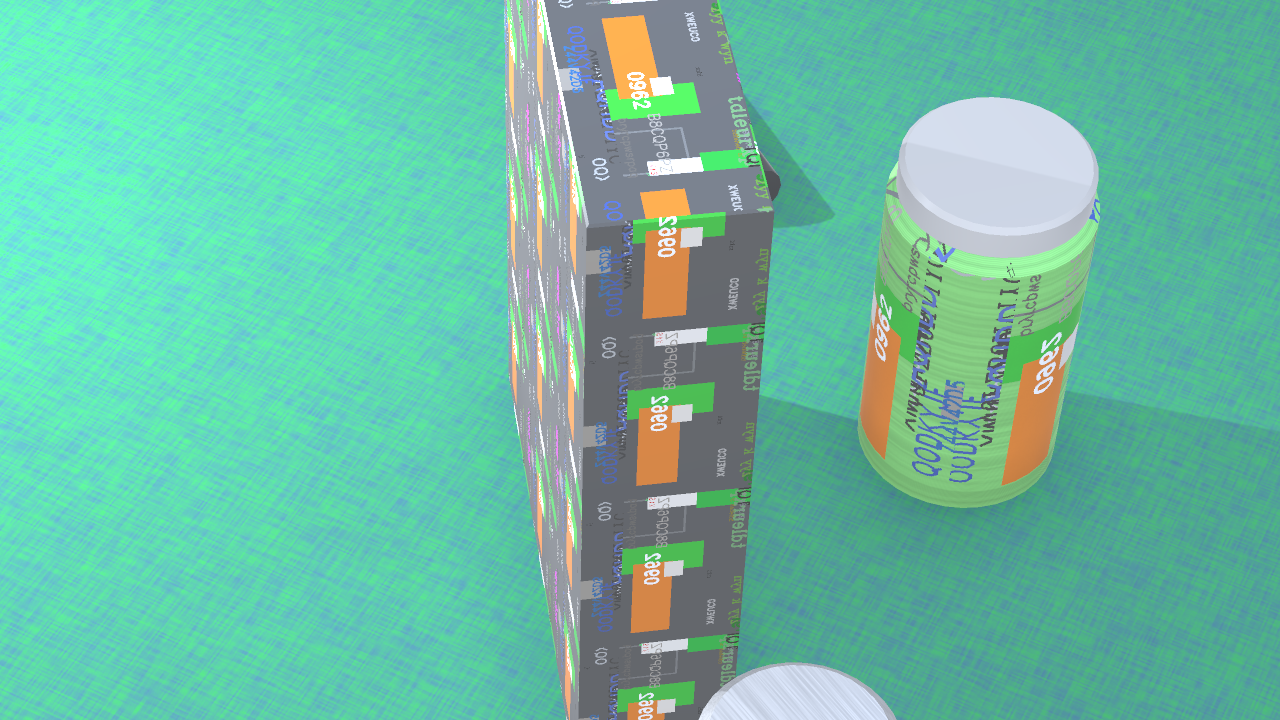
viewer distance to the jar at 977,300: 1.031 m
which nearer the spot at pixel 1198,497 vs the spot at pixel 703,276: the spot at pixel 703,276
farther one between the spot at pixel 673,551 and the spot at pixel 1179,472: the spot at pixel 1179,472
the spot at pixel 994,108 depth from viewpoint: 1.051 m
camera depth of the spot at pixel 1179,651: 1.078 m
the spot at pixel 960,297 distance from viewpoint: 1.032 m
range the jar at 977,300 to the spot at pixel 703,276: 0.210 m
d(the spot at pixel 1198,497, the spot at pixel 1179,472): 0.014 m
